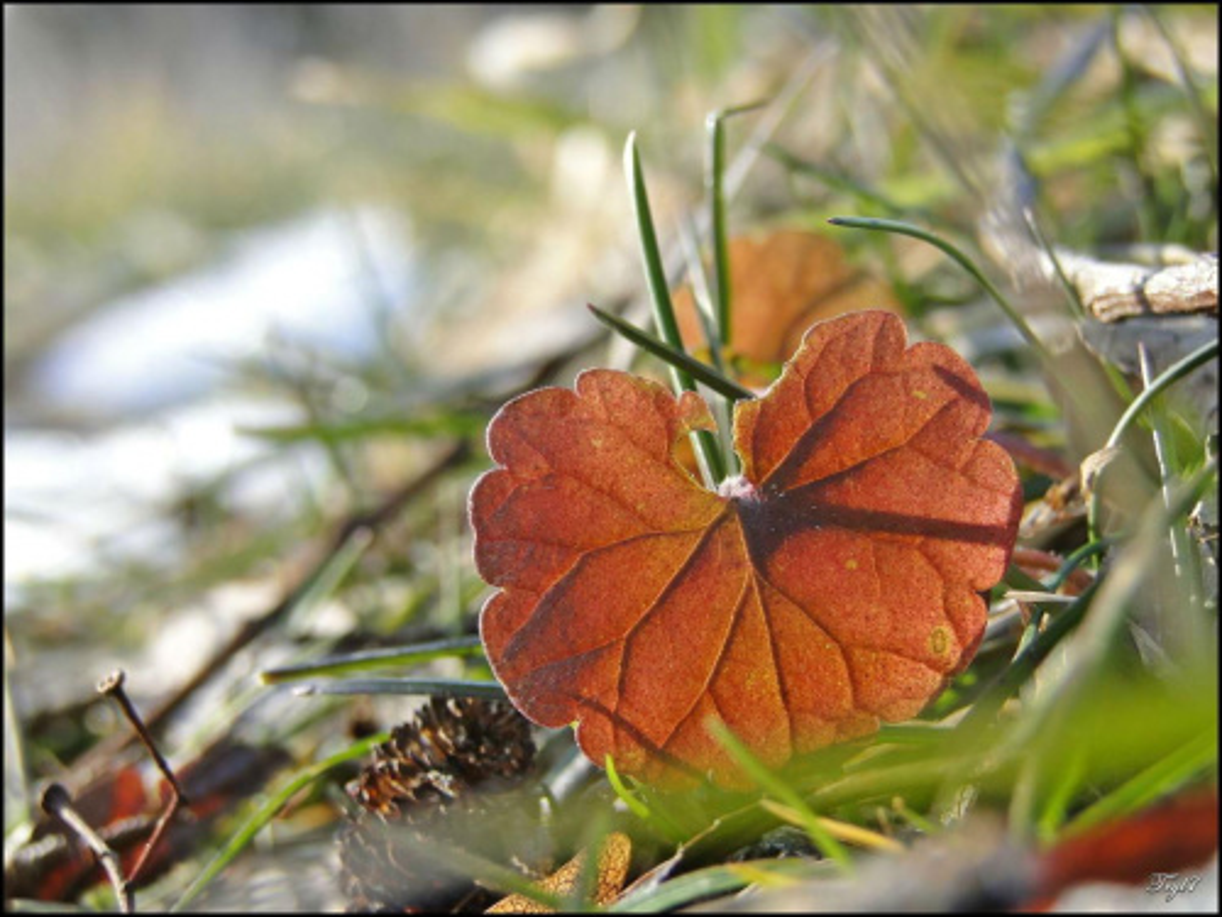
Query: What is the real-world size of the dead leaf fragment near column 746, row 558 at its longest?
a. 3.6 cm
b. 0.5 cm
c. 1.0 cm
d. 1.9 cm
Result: a
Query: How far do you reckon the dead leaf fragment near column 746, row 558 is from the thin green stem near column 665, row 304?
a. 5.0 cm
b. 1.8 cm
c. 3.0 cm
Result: c
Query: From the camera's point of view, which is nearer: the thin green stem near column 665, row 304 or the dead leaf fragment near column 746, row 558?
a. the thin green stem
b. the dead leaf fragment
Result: b
